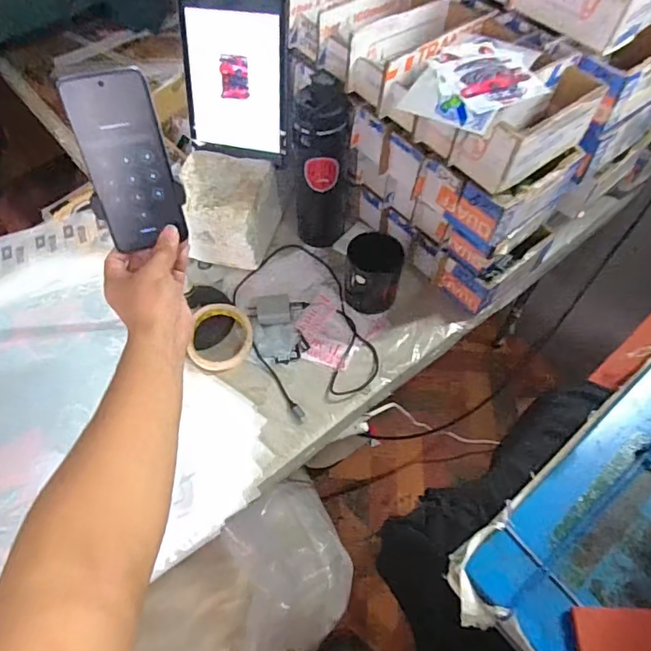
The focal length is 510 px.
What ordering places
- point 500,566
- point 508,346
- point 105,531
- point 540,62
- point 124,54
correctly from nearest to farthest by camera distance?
point 105,531
point 500,566
point 540,62
point 124,54
point 508,346

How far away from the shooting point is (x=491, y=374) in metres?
1.55

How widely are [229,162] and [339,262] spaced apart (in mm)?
231

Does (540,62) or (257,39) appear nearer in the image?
(540,62)

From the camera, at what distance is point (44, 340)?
0.75 metres

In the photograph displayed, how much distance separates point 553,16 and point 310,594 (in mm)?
951

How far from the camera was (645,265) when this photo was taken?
1052 mm

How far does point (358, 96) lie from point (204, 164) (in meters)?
0.28

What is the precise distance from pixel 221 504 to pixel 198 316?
26.7 cm

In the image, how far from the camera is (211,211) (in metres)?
0.74

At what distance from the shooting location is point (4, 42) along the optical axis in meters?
1.32

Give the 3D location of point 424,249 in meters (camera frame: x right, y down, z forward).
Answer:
(0.152, -0.117, 0.784)

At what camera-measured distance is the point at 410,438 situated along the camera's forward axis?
56.93 inches

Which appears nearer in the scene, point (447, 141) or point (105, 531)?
point (105, 531)

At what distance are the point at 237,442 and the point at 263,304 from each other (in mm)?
213

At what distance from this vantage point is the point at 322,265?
2.737ft

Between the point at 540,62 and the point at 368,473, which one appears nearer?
the point at 540,62

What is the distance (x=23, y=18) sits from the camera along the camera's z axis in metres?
1.34

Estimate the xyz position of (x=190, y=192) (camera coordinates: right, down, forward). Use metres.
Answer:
(-0.201, -0.198, 0.760)

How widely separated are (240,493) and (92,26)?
3.998 feet

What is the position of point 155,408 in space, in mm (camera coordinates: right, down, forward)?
(-140, 68, 422)

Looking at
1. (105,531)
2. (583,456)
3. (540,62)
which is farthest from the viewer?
(540,62)

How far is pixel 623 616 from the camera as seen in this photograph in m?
0.40
